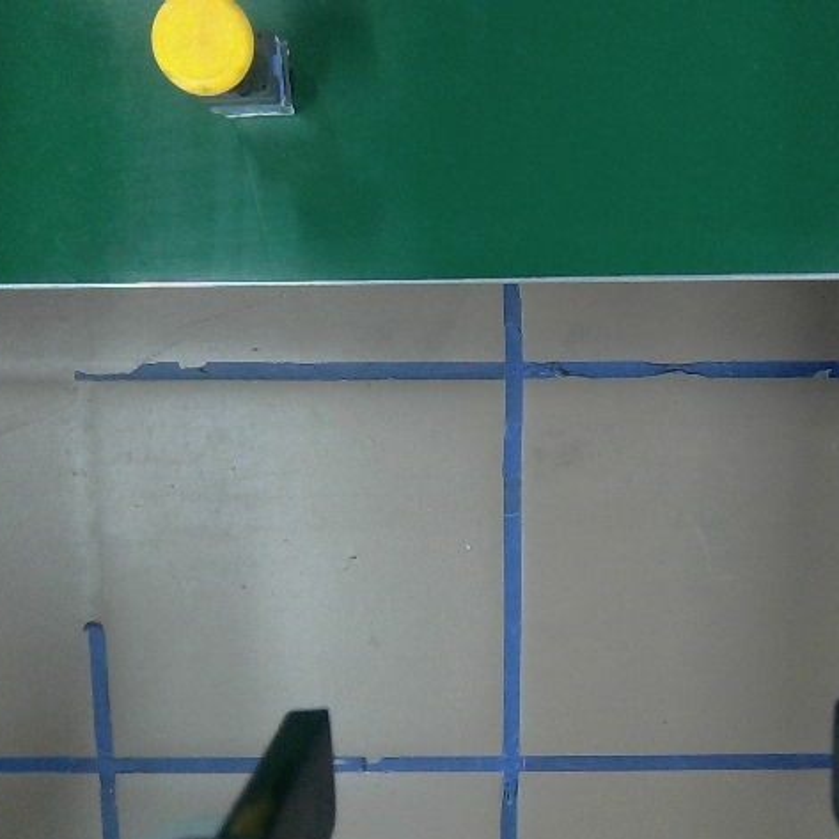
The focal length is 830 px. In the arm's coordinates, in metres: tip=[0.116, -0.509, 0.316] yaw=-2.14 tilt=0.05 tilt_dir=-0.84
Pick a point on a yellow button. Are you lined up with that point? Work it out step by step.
Yellow button: at (203, 43)
Where the gripper would land: (531, 489)
Gap right in the picture ≈ -0.129 m
Gap up in the picture ≈ 0.200 m
Picture right, in the arm's axes = (cos(yaw), sin(yaw)) = (cos(-2.14), sin(-2.14)) = (-0.539, -0.842)
Picture up, in the arm's axes = (-sin(yaw), cos(yaw)) = (0.842, -0.539)
Move = gap right · picture right + gap up · picture up = -0.129 · (-0.539, -0.842) + 0.200 · (0.842, -0.539) = (0.238, 0.001) m
Target = tip + move = (0.116, -0.509) + (0.238, 0.001) = (0.354, -0.508) m
Distance to move = √(0.238² + 0.001²) = 0.238 m
Lined up (within 0.02 m)? 0.238 ≥ 0.02, so no
